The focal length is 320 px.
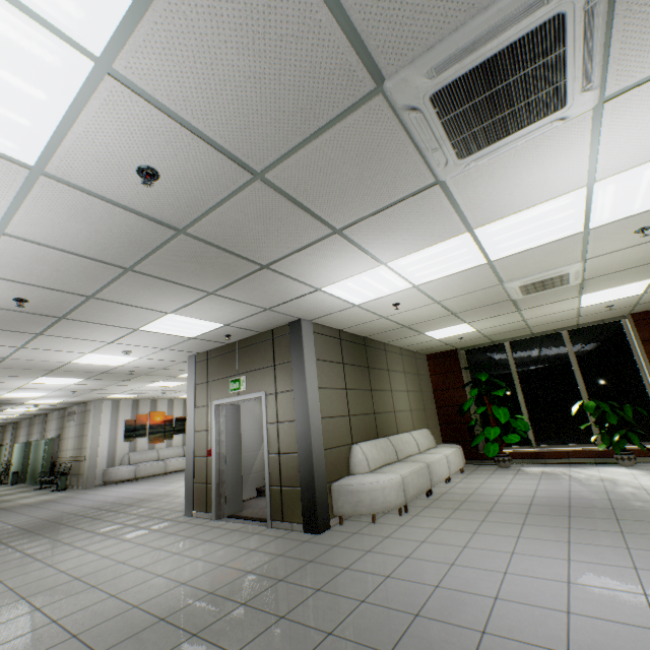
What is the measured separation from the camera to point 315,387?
545cm

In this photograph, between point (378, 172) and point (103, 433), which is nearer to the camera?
point (378, 172)

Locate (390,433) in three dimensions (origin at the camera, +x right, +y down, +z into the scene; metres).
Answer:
(1.46, 2.42, 7.27)

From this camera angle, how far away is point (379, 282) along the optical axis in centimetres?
445

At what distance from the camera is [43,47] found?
147 centimetres

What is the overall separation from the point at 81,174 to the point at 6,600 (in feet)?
15.4

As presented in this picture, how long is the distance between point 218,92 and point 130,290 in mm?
2953

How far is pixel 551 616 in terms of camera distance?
7.92 ft

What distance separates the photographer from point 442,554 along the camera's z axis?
3654 millimetres

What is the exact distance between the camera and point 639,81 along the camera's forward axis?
6.37 feet

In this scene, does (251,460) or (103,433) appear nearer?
(251,460)

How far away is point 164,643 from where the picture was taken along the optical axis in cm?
257

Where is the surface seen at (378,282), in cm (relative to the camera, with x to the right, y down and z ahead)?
(73, -58, 445)

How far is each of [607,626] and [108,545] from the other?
6.30m

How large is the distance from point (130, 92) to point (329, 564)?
4532 millimetres

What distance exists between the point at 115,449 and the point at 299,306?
12835 mm

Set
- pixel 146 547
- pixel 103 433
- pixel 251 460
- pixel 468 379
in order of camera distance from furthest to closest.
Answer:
1. pixel 103 433
2. pixel 468 379
3. pixel 251 460
4. pixel 146 547

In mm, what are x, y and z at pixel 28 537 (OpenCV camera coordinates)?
(-5590, 4018, 6137)

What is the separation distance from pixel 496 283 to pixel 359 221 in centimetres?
299

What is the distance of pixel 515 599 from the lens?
2.67m

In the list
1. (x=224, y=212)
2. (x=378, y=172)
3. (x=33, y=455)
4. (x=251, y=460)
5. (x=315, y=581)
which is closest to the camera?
(x=378, y=172)

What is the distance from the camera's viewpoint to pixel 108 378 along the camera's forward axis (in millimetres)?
9078

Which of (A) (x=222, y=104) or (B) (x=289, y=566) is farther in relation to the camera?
(B) (x=289, y=566)
